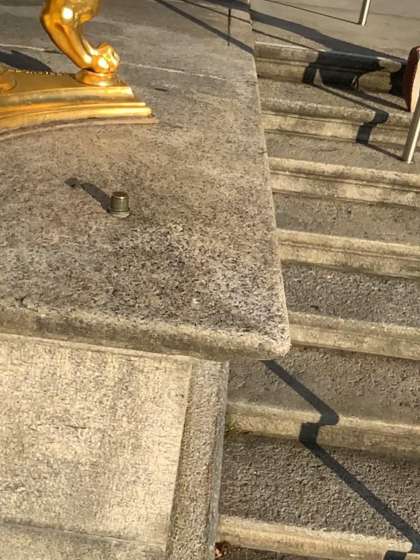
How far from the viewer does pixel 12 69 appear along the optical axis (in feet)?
5.16

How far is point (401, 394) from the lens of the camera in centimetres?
212

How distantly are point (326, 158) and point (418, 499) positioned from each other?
4.39 ft

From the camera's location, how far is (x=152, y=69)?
2098 mm

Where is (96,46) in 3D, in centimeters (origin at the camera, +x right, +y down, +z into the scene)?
(-28, -57, 170)

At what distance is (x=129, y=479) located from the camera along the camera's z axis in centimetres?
119

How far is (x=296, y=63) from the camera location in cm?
302

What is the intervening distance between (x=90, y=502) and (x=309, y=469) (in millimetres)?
905

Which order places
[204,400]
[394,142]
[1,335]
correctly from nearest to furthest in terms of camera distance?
[1,335], [204,400], [394,142]

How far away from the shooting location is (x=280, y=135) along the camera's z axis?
9.26ft

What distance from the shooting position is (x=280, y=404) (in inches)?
81.1

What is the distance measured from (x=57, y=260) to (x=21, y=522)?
1.78 feet

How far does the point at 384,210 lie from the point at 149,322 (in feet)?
6.09

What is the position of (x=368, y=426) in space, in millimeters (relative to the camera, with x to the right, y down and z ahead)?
(453, 420, 2027)

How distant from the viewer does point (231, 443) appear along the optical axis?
80.3 inches

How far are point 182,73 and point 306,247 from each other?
0.73 meters

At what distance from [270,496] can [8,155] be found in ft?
3.65

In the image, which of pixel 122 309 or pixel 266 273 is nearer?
pixel 122 309

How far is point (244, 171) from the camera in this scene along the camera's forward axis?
4.67ft

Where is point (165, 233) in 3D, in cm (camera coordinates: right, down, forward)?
(-7, -7, 111)

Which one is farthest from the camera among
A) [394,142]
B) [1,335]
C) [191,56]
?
[394,142]

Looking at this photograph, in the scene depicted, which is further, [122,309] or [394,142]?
[394,142]
